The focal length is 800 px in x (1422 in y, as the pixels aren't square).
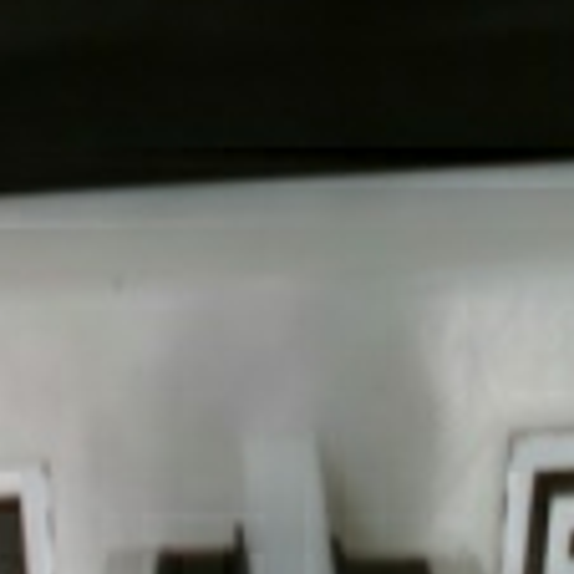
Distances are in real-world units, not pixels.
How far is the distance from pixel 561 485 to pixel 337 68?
1.28 inches

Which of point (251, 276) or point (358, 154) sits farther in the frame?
point (358, 154)

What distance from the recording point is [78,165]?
0.288 ft

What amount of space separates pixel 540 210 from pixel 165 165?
1.55 inches

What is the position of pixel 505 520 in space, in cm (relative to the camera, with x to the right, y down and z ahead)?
(2.1, 1.3, 8.0)

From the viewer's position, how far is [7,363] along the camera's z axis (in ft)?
0.233

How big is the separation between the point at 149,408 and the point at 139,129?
0.021 metres

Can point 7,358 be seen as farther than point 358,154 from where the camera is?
No

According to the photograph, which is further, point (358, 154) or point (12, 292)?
point (358, 154)

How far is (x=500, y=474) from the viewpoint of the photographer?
79 millimetres

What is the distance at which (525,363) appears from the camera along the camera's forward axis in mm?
76

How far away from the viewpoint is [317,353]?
74 mm

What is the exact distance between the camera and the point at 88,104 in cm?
8.6

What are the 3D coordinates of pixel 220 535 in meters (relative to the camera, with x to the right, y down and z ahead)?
(-0.006, 0.013, 0.077)

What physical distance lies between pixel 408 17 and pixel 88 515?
44mm

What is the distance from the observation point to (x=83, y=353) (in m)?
0.072

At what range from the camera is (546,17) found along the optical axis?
8.9 cm

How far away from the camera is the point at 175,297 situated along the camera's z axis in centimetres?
7.1

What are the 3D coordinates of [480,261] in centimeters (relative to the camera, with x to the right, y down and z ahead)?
(1.7, -0.1, 7.4)

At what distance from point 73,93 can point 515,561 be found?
0.173ft

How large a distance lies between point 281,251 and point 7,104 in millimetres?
33
